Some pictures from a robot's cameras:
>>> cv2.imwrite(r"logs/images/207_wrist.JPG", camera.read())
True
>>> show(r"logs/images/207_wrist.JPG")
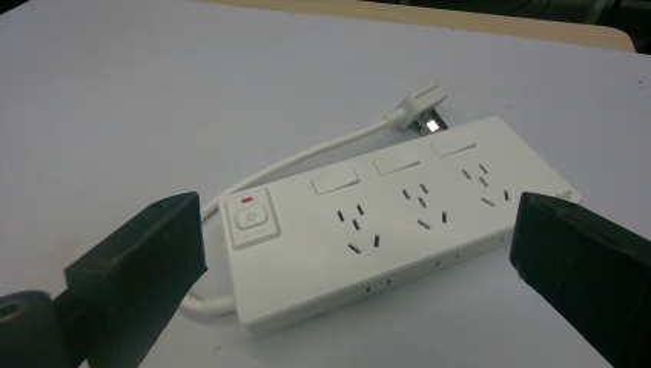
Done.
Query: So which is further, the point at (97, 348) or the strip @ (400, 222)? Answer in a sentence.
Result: Of the pair the point at (97, 348) and the strip @ (400, 222), the one farther out is the strip @ (400, 222).
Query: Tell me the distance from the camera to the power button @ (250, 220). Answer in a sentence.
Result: From where the picture was taken, the power button @ (250, 220) is about 19.9 cm away.
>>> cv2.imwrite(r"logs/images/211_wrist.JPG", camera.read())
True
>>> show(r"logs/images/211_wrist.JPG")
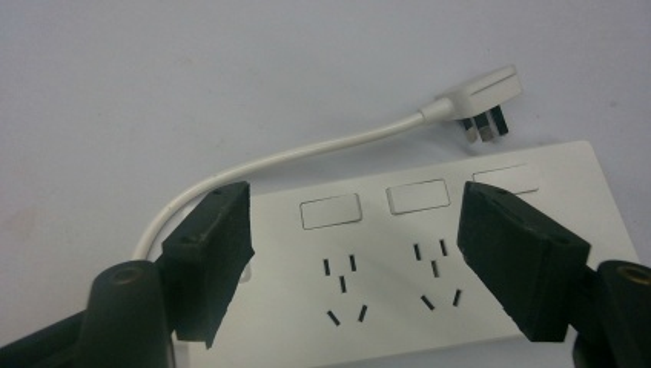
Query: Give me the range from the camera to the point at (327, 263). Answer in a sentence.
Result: The distance between the lens and the point at (327, 263) is 16.0 cm.
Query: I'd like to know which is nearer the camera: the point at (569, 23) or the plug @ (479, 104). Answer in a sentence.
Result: The point at (569, 23) and the plug @ (479, 104) differ in depth, and the closer of them is the plug @ (479, 104).
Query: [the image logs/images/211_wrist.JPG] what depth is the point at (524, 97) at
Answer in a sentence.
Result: The distance between the lens and the point at (524, 97) is 20.0 cm.
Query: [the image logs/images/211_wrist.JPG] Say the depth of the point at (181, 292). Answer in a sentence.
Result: The camera sees the point at (181, 292) at a depth of 6.9 cm.
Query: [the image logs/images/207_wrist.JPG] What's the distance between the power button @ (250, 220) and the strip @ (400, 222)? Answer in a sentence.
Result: Measured point to point, the power button @ (250, 220) and the strip @ (400, 222) are 8.8 cm apart.
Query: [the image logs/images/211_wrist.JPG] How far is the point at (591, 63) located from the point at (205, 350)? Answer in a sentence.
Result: Measured point to point, the point at (591, 63) and the point at (205, 350) are 27.1 cm apart.
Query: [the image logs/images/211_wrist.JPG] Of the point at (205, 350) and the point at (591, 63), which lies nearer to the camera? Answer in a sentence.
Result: Comparing how far the point at (205, 350) and the point at (591, 63) are from the camera, the nearer is the point at (205, 350).
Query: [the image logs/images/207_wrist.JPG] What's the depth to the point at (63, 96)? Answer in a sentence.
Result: The distance from the camera to the point at (63, 96) comes out to 33.9 cm.
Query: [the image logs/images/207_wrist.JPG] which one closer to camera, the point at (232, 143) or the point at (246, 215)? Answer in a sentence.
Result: Comparing the point at (232, 143) and the point at (246, 215), the smaller distance from the camera belongs to the point at (246, 215).
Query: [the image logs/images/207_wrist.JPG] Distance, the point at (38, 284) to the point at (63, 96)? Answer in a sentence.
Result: The point at (38, 284) and the point at (63, 96) are 21.9 cm apart.
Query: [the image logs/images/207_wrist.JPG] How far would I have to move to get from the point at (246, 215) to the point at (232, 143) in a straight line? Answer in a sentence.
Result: As the crow flies, the point at (246, 215) to the point at (232, 143) is 10.1 cm.
